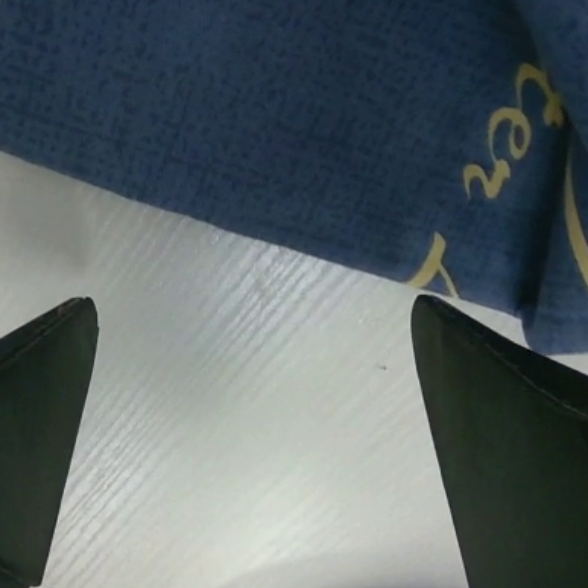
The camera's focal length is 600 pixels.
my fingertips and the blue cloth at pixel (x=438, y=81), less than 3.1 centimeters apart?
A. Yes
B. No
B. No
